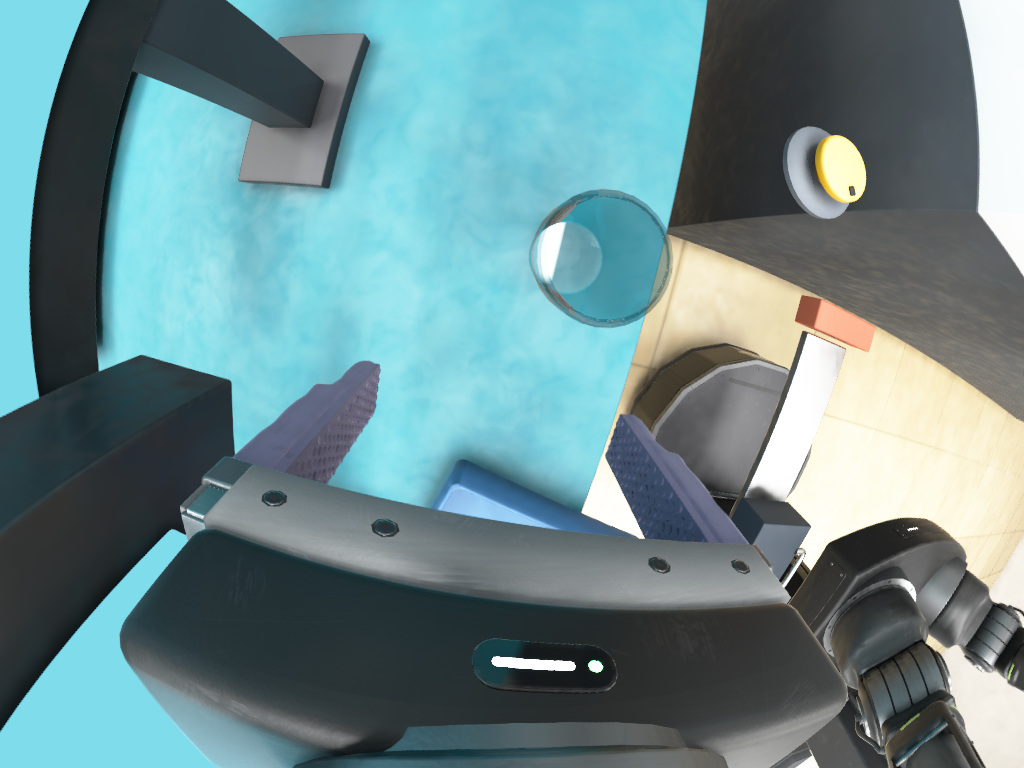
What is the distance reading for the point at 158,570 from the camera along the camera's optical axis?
8.6 cm

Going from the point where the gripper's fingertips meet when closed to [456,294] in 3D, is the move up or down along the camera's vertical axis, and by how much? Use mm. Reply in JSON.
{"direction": "up", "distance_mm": 95}

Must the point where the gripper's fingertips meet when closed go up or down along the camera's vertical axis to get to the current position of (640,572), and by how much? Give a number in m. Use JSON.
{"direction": "down", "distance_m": 0.021}

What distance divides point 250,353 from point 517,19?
435 mm

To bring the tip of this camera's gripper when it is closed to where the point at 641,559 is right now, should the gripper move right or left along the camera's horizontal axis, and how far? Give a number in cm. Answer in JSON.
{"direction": "right", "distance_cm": 3.1}

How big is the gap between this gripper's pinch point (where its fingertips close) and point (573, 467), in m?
0.260

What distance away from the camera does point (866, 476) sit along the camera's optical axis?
53.94 inches

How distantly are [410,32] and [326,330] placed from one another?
31.0cm

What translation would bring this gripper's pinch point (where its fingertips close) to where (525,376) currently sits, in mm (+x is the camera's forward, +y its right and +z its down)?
(208, 19, -20)

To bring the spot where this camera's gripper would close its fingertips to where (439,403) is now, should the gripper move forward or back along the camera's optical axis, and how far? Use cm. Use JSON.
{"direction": "forward", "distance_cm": 21.5}

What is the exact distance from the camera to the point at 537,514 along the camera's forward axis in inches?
15.26

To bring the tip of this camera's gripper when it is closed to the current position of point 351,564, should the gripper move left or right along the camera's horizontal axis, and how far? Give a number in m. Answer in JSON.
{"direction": "left", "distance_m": 0.017}

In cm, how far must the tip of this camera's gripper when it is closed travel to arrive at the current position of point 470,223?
22.9

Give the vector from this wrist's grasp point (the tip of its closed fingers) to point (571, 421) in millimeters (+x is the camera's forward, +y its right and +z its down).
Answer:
(223, 66, 24)

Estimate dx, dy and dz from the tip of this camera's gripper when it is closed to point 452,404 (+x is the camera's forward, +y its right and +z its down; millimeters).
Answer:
(216, -52, 7)

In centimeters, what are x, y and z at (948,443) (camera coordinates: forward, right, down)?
(135.1, 242.7, 33.1)

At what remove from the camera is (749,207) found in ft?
1.962

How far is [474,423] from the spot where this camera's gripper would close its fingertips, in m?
0.226

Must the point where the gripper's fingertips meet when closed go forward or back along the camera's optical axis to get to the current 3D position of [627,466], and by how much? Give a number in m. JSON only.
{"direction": "back", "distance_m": 0.021}

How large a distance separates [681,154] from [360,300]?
0.337m
